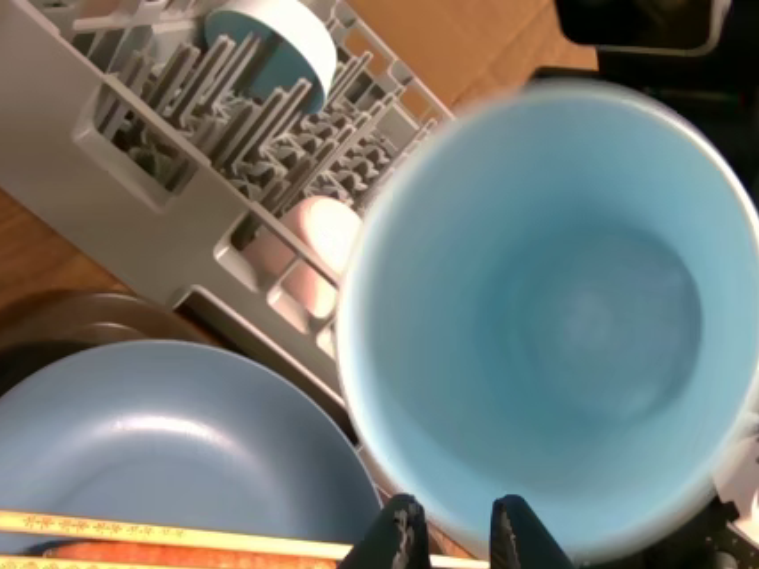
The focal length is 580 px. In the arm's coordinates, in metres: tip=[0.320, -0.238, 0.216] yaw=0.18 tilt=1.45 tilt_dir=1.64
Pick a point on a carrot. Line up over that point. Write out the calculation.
Carrot: pixel (103, 552)
Where the gripper would land: below the picture
Error right in the picture: about -0.014 m
Error up in the picture: about 0.080 m
Picture right, in the arm's axes = (cos(yaw), sin(yaw)) = (cos(0.18), sin(0.18)) = (0.984, 0.179)
Picture up, in the arm's axes = (-sin(yaw), cos(yaw)) = (-0.179, 0.984)
Move = error right * picture right + error up * picture up = -0.014 * (0.984, 0.179) + 0.080 * (-0.179, 0.984) = (-0.028, 0.076) m
Goal = tip + move = (0.320, -0.238) + (-0.028, 0.076) = (0.292, -0.162) m
Length of the move = sqrt((-0.028)^2 + 0.076^2) = 0.081 m
Lined up already (within 0.02 m)? 0.081 >= 0.02, so no
